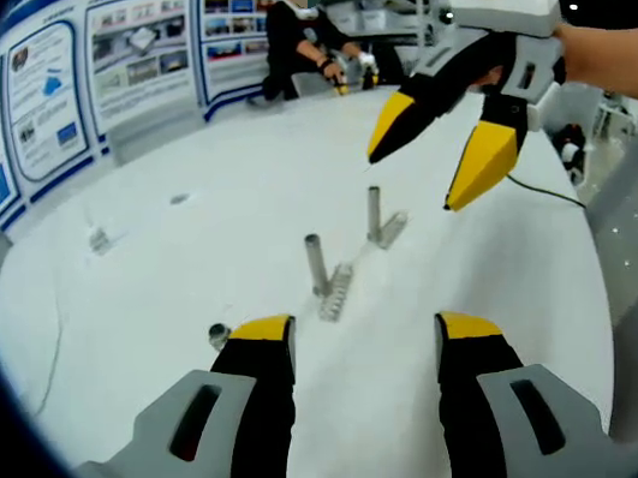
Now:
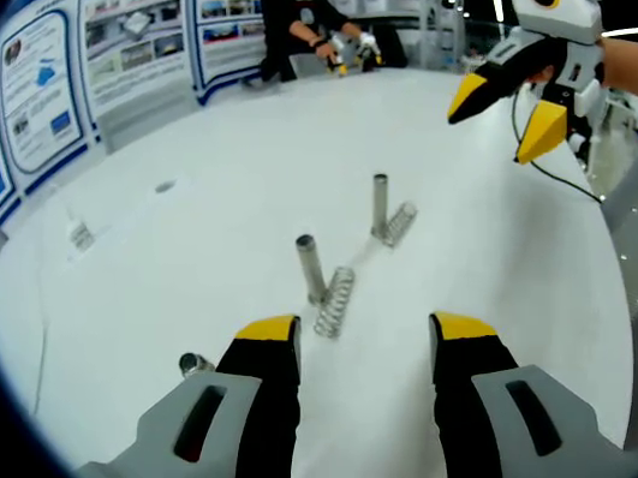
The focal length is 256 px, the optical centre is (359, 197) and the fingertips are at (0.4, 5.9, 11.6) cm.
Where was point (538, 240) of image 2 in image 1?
[524, 244]
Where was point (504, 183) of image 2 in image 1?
[488, 194]
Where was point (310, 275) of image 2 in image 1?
[315, 269]
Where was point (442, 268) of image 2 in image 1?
[429, 267]
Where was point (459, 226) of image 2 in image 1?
[445, 232]
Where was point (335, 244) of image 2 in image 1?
[336, 246]
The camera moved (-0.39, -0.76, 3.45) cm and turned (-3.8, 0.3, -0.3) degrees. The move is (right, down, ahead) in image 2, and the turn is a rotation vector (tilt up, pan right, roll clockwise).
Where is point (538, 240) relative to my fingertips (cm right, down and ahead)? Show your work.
Same point in image 1: (524, 244)
Lens distortion: too large to triangulate
Estimated depth ≈ 20.5 cm
Right of the camera ≈ 17.7 cm
Down from the camera ≈ 4.3 cm
From the fingertips = (right, down, depth) - fingertips = (17.7, 4.3, 20.5) - (0.4, 5.9, 11.6) = (17.3, -1.6, 8.9) cm
Is that point where the fingertips would close? no
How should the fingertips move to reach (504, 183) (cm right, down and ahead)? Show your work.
Same point in image 1: (488, 194)
Lens distortion: too large to triangulate
Estimated depth ≈ 29.6 cm
Right of the camera ≈ 18.9 cm
Down from the camera ≈ -1.8 cm
From the fingertips = (right, down, depth) - fingertips = (18.9, -1.8, 29.6) - (0.4, 5.9, 11.6) = (18.5, -7.7, 18.0) cm
Is that point where the fingertips would close? no
